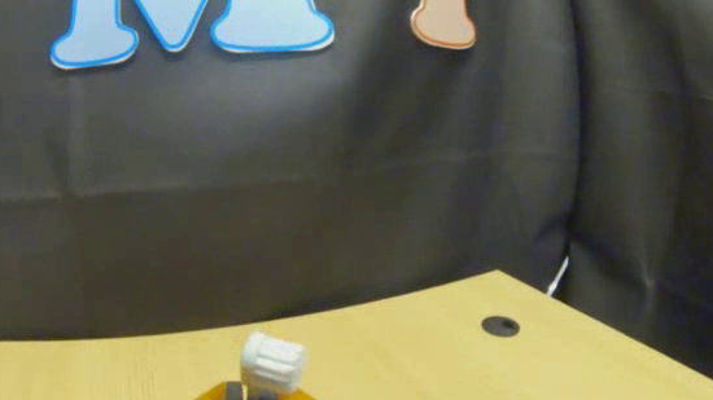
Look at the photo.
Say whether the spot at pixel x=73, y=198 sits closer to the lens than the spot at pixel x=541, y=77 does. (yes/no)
yes
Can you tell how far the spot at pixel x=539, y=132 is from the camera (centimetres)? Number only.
94.6
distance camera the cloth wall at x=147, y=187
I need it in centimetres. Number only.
53.7
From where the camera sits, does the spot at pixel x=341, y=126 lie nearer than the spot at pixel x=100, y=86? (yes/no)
no
